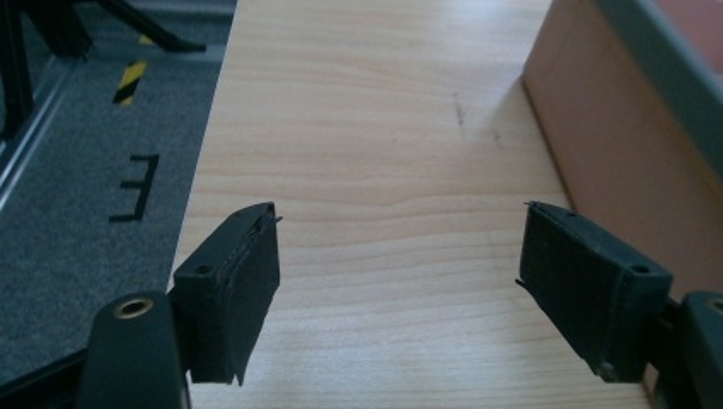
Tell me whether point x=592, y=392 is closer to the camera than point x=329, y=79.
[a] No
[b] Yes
b

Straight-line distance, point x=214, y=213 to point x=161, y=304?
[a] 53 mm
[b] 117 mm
b

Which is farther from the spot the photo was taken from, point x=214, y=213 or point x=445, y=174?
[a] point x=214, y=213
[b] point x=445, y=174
b

